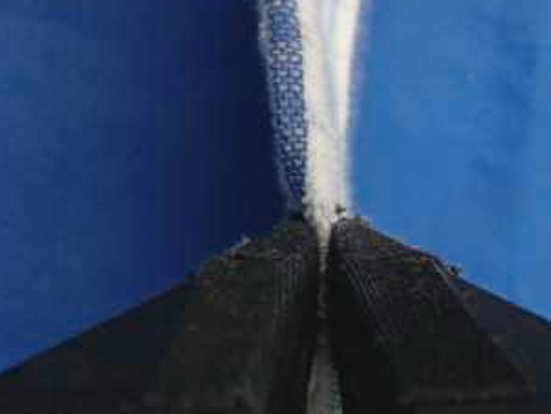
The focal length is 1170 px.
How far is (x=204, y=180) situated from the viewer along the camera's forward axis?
0.970 feet

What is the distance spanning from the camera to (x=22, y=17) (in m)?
0.300

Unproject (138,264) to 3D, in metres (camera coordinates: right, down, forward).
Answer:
(-0.034, 0.014, 0.289)

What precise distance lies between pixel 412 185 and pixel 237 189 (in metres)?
0.046

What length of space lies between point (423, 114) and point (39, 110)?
0.326 feet

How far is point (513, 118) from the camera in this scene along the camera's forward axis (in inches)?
12.18

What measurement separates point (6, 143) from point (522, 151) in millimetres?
134

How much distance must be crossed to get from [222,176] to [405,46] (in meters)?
0.061

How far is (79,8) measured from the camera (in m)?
0.303

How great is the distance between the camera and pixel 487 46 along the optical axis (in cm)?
31.3

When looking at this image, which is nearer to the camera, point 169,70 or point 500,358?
point 500,358

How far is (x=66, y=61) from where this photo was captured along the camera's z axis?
299 millimetres

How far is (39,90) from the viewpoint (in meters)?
0.297

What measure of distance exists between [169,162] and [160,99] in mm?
17

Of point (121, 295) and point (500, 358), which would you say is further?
point (121, 295)

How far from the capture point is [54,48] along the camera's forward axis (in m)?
0.300

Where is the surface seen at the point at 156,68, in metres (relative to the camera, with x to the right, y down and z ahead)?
(-0.031, -0.036, 0.301)

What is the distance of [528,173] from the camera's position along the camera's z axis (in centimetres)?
30.6

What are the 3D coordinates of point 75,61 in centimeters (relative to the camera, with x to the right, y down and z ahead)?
(-5.1, -3.7, 29.9)

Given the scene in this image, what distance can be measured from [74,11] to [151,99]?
1.22 inches
